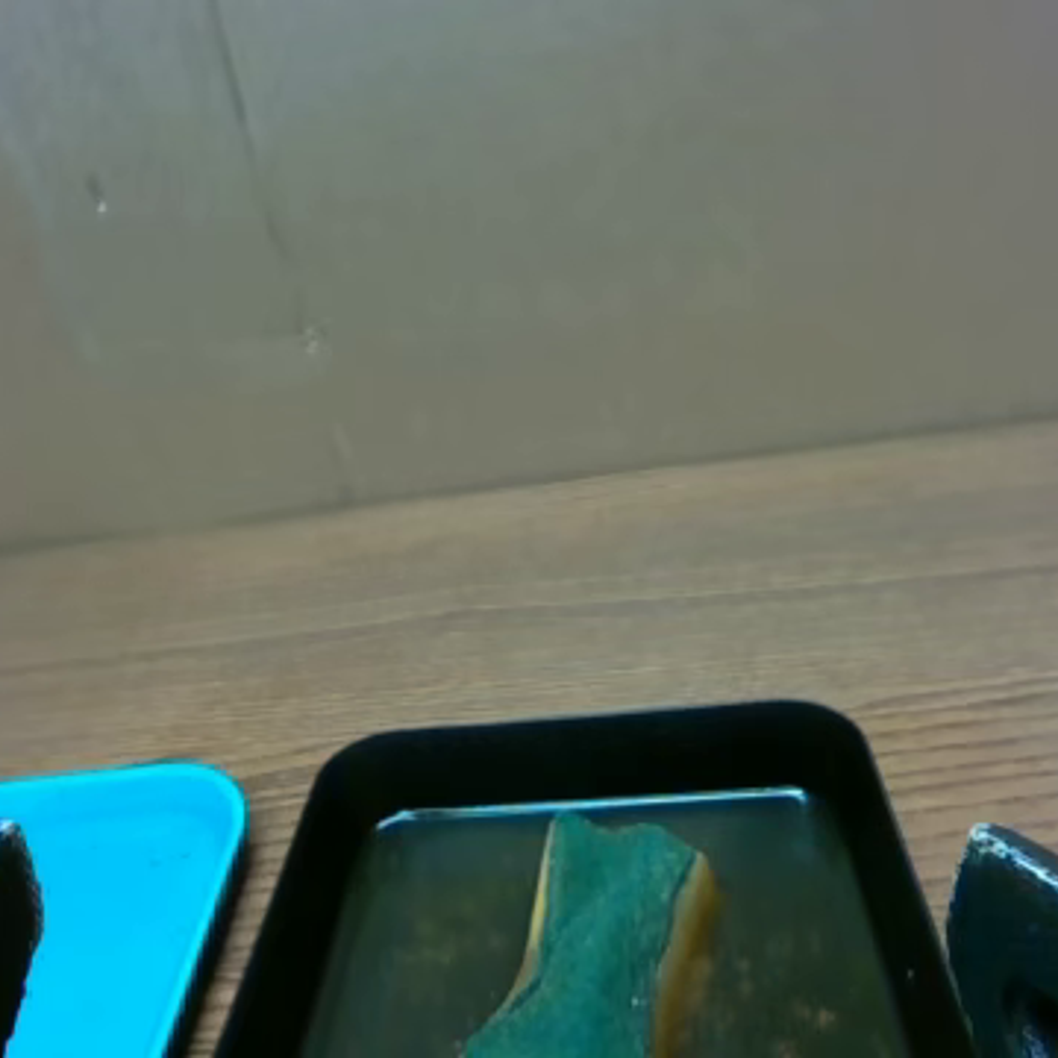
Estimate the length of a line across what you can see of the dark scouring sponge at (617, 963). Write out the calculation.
Real size: about 4.9 cm
Endpoints: (529, 929), (691, 991)
Size in the image = sqrt((691 - 529)^2 + (991 - 929)^2) = 173 px
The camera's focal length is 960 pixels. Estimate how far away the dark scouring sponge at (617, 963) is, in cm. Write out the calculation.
Distance = focal length * real size / size in the image = 960 * 4.9 / 173 = 27.2 cm
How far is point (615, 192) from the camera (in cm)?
54.9
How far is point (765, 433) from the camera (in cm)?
61.3
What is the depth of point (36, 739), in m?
0.468
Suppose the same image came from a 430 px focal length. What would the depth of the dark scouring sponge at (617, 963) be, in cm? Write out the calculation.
Distance = focal length * real size / size in the image = 430 * 4.9 / 173 = 12.2 cm
